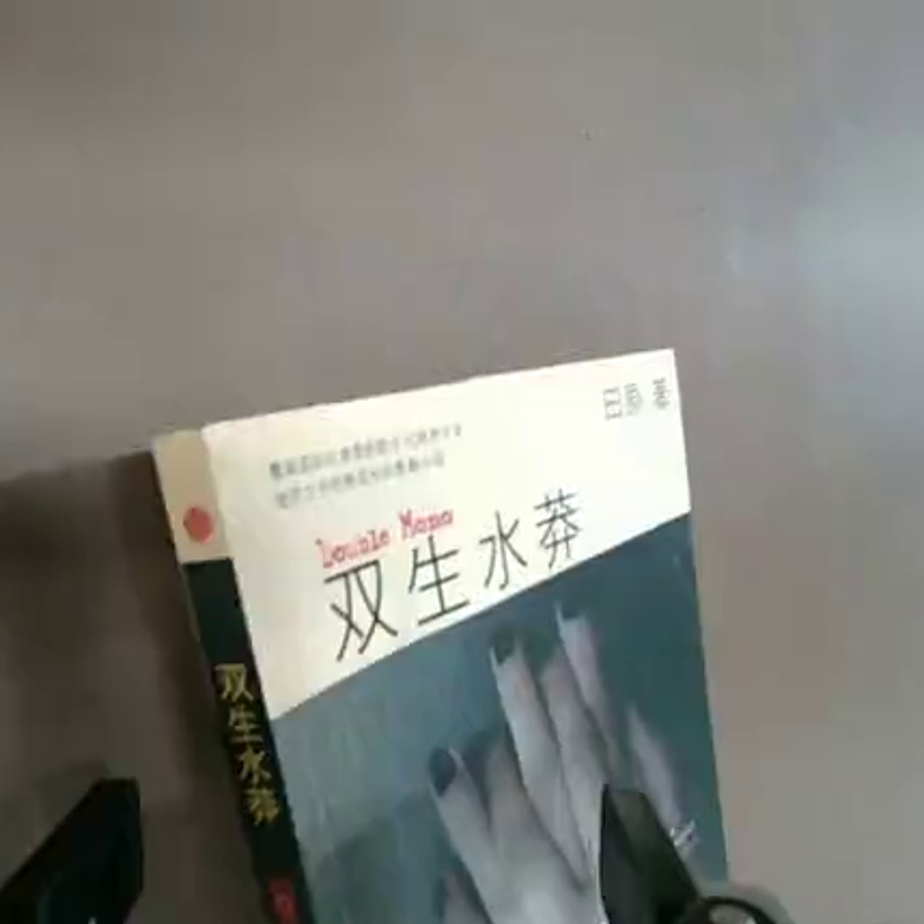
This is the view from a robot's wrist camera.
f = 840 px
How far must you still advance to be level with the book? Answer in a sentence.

Along where the gripper points, the separation between its tips and the book is 2.4 cm.

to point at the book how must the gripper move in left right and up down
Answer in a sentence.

Lining up the fingers on the book means moving them 1.3 cm to the right and 3.5 cm up.

